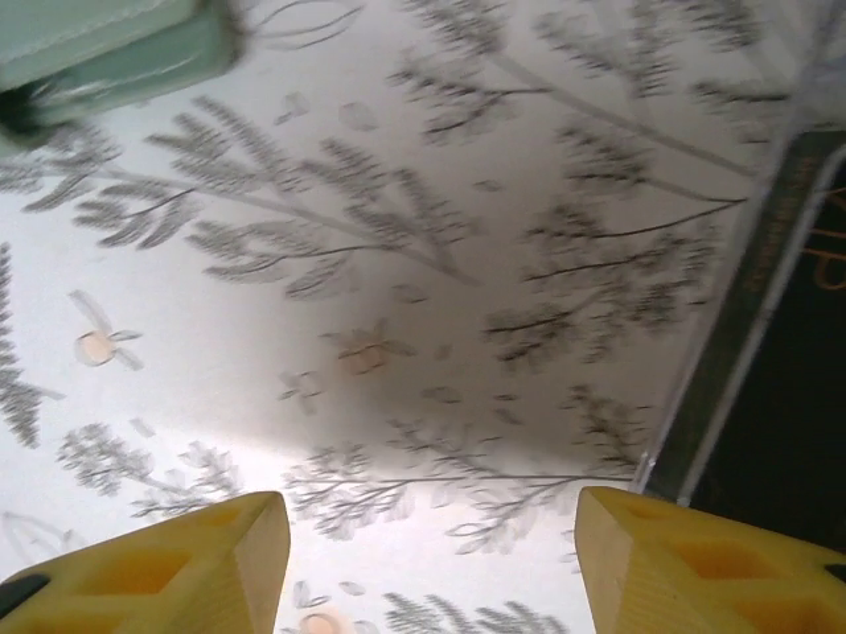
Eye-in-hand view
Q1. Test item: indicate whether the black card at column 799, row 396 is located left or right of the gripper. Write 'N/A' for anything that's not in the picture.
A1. right

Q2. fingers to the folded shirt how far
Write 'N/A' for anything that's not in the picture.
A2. N/A

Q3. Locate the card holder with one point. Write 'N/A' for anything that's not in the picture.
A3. column 106, row 46

